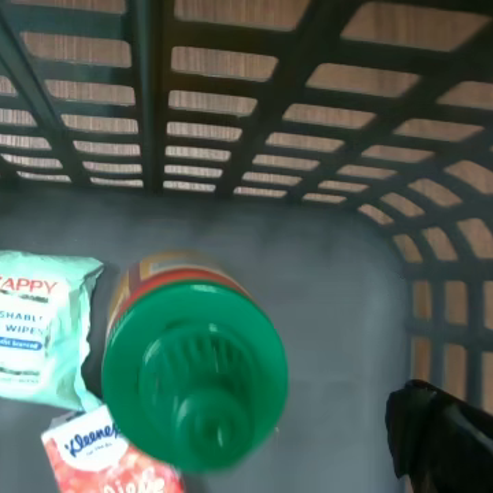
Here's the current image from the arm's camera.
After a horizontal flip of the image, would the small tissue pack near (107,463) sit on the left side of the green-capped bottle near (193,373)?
No.
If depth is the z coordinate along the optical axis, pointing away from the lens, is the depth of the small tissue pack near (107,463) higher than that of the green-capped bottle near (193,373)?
Yes.
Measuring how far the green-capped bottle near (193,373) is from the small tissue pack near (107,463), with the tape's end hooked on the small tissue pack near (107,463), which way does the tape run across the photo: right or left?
Right.
